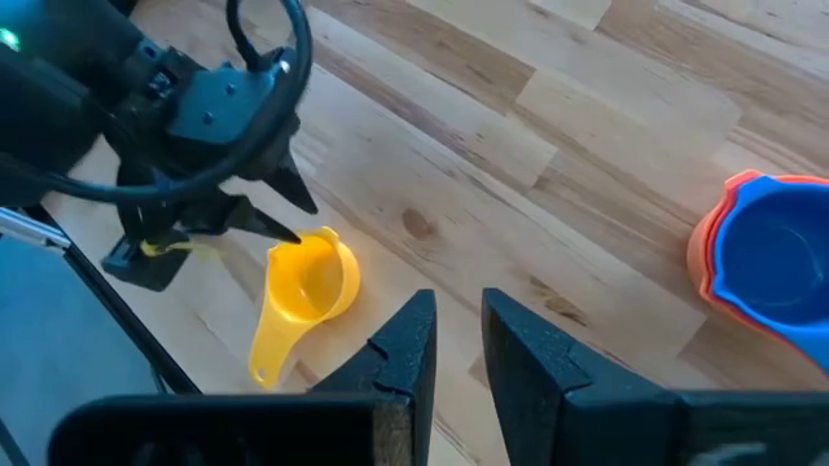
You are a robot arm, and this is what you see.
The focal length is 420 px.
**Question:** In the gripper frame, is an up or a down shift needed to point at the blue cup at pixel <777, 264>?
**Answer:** down

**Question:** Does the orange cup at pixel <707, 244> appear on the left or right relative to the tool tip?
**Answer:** right

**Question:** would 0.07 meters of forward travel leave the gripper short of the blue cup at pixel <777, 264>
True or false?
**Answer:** true

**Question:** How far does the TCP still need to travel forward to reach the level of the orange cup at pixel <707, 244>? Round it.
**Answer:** 0.12 meters

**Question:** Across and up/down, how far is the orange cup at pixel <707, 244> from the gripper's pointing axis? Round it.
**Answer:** 0.15 meters to the right, then 0.03 meters down

